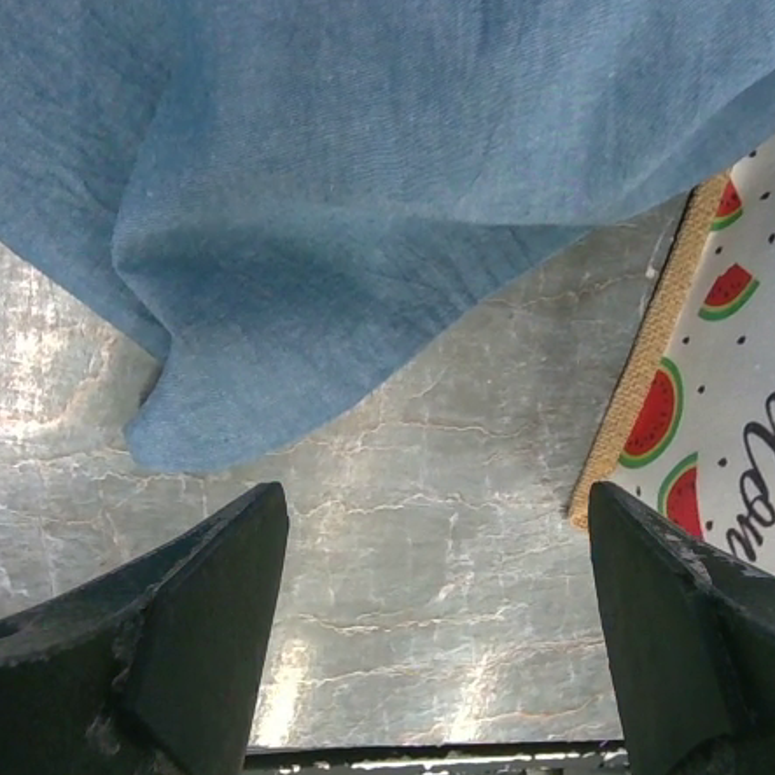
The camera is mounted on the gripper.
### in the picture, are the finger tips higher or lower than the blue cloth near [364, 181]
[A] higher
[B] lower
B

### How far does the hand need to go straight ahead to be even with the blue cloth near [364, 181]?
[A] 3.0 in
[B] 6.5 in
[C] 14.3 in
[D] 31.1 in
A

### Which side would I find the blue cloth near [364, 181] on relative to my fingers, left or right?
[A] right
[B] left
B

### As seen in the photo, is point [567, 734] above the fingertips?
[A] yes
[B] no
B

